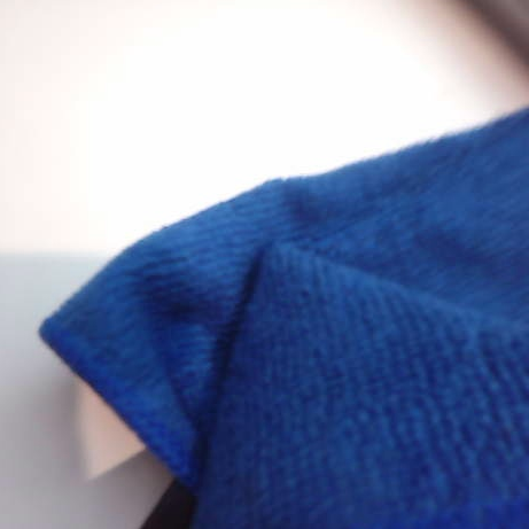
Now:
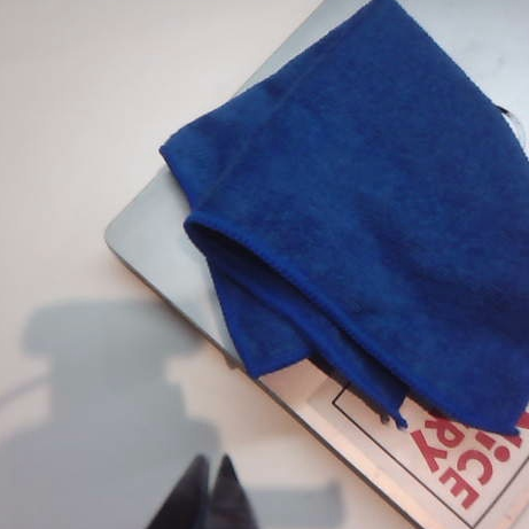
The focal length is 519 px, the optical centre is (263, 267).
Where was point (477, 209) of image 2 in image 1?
out of view
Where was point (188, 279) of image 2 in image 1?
out of view
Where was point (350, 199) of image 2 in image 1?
out of view
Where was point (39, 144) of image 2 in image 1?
out of view
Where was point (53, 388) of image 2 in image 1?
out of view
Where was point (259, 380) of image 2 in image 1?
out of view
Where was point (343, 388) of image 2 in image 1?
out of view
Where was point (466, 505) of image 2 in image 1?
out of view
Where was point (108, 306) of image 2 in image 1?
out of view
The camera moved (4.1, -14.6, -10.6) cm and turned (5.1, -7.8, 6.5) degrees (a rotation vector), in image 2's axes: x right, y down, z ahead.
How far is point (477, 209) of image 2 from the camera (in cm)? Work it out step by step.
Match in image 1: out of view, so can't triangulate
Depth by eye: about 21.3 cm
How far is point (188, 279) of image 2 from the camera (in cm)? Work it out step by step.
Match in image 1: out of view, so can't triangulate
Depth by eye: about 25.0 cm
